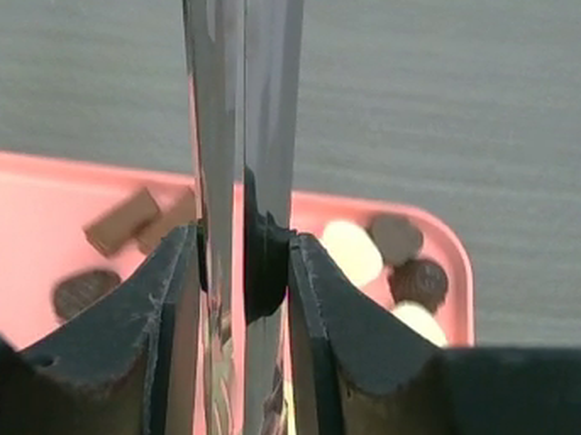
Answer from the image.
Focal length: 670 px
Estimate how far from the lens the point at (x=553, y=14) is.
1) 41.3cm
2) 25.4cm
1)
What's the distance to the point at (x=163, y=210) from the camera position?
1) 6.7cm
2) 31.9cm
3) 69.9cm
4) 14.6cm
2)
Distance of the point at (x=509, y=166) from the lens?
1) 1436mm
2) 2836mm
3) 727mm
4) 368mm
4)
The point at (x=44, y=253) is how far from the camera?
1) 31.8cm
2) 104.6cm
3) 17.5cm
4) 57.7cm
1)
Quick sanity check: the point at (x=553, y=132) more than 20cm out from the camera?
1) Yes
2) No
1)
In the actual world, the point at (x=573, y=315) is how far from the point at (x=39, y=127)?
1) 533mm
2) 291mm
2)
